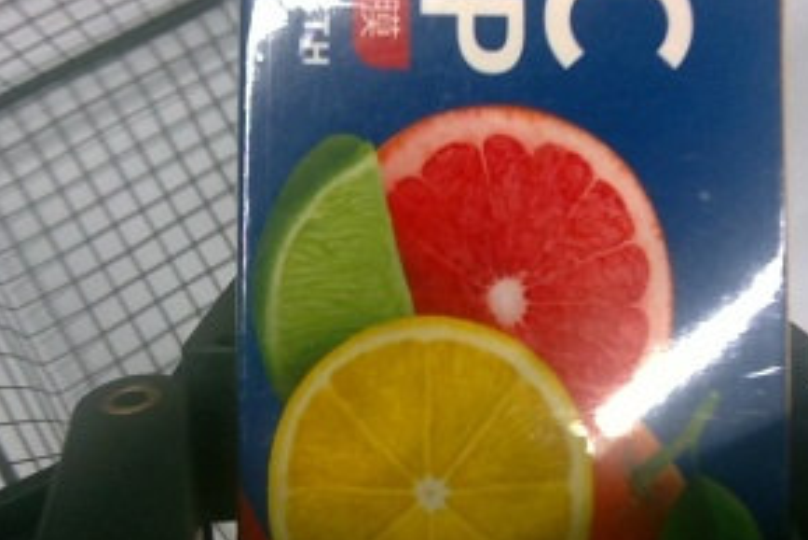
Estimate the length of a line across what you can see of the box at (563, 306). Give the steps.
Actual size: about 6.2 cm
Endpoints: (241, 306), (784, 306)
Size in the image = 784 - 241 = 543 px
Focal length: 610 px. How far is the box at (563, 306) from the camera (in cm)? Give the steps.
Depth = focal length * actual size / size in the image = 610 * 6.2 / 543 = 7.0 cm
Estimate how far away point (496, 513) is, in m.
0.067
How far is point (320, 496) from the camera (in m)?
0.068
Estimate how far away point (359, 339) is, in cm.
6.9
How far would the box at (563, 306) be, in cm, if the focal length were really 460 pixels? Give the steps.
Depth = focal length * actual size / size in the image = 460 * 6.2 / 543 = 5.3 cm
